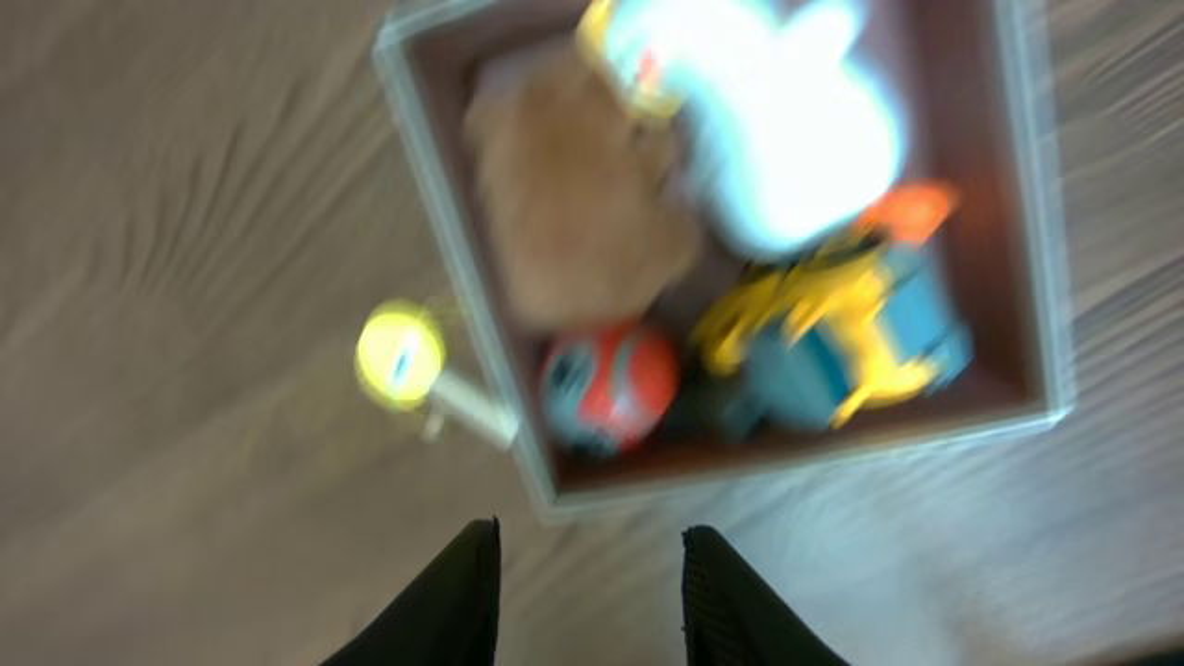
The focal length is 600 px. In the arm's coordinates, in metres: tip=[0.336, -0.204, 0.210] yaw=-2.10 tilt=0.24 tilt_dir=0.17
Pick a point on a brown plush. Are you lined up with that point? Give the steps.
Brown plush: pixel (594, 239)
Going straight down, the gripper lands at: (661, 283)
Offset right in the picture ~ -0.022 m
Offset up in the picture ~ 0.031 m
Picture right, in the arm's axes = (cos(yaw), sin(yaw)) = (cos(-2.10), sin(-2.10)) = (-0.505, -0.863)
Picture up, in the arm's axes = (-sin(yaw), cos(yaw)) = (0.863, -0.505)
Move = offset right * picture right + offset up * picture up = -0.022 * (-0.505, -0.863) + 0.031 * (0.863, -0.505) = (0.038, 0.003) m
Target = tip + move = (0.336, -0.204) + (0.038, 0.003) = (0.374, -0.201) m
Distance to move = sqrt(0.038**2 + 0.003**2) = 0.038 m
Lined up (within 0.02 m)? 0.038 >= 0.02, so no
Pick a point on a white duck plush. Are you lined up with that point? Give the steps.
White duck plush: pixel (800, 145)
Going straight down, the gripper lands at: (661, 283)
Offset right in the picture ~ 0.050 m
Offset up in the picture ~ 0.064 m
Picture right, in the arm's axes = (cos(yaw), sin(yaw)) = (cos(-2.10), sin(-2.10)) = (-0.505, -0.863)
Picture up, in the arm's axes = (-sin(yaw), cos(yaw)) = (0.863, -0.505)
Move = offset right * picture right + offset up * picture up = 0.050 * (-0.505, -0.863) + 0.064 * (0.863, -0.505) = (0.030, -0.075) m
Target = tip + move = (0.336, -0.204) + (0.030, -0.075) = (0.366, -0.279) m
Distance to move = sqrt(0.030**2 + (-0.075)**2) = 0.081 m
Lined up (within 0.02 m)? 0.081 >= 0.02, so no
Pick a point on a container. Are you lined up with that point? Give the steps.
Container: pixel (959, 49)
Going straight down, the gripper lands at: (661, 283)
Offset right in the picture ~ 0.123 m
Offset up in the picture ~ 0.107 m
Picture right, in the arm's axes = (cos(yaw), sin(yaw)) = (cos(-2.10), sin(-2.10)) = (-0.505, -0.863)
Picture up, in the arm's axes = (-sin(yaw), cos(yaw)) = (0.863, -0.505)
Move = offset right * picture right + offset up * picture up = 0.123 * (-0.505, -0.863) + 0.107 * (0.863, -0.505) = (0.030, -0.160) m
Target = tip + move = (0.336, -0.204) + (0.030, -0.160) = (0.366, -0.364) m
Distance to move = sqrt(0.030**2 + (-0.160)**2) = 0.163 m
Lined up (within 0.02 m)? 0.163 >= 0.02, so no
